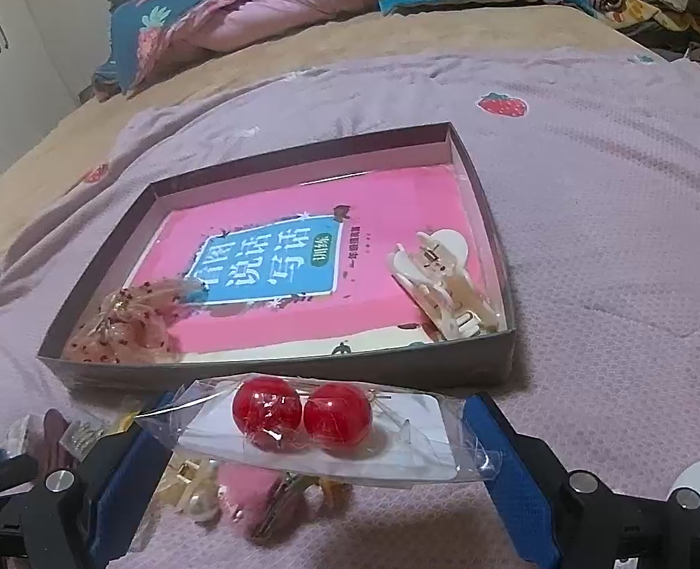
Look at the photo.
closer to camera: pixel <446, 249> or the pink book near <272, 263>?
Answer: Pixel <446, 249>
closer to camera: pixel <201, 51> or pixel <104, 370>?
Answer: Pixel <104, 370>
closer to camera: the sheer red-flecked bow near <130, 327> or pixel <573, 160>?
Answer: The sheer red-flecked bow near <130, 327>
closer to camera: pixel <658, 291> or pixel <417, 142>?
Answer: Pixel <658, 291>
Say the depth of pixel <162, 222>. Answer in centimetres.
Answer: ~39 centimeters
